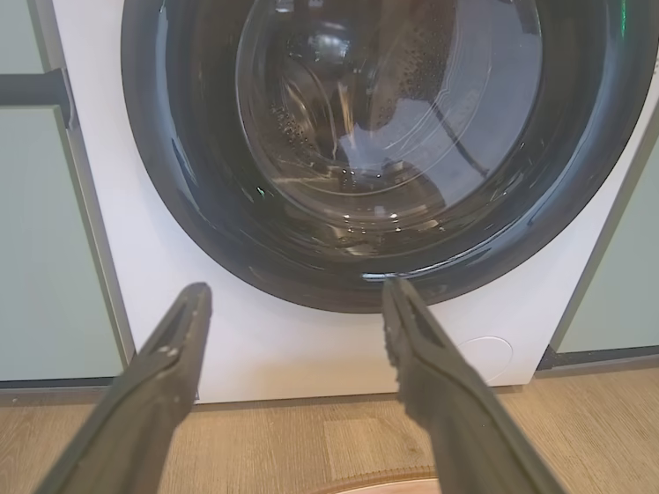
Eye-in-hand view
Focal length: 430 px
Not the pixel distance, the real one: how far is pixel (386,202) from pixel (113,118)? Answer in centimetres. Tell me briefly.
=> Close to 29.9 cm.
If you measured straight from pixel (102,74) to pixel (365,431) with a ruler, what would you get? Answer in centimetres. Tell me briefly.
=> Approximately 57.5 cm.
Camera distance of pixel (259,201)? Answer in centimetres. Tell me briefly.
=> 46.1 cm from the camera.
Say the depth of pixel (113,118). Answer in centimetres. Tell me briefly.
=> The camera is 40.2 cm from pixel (113,118).
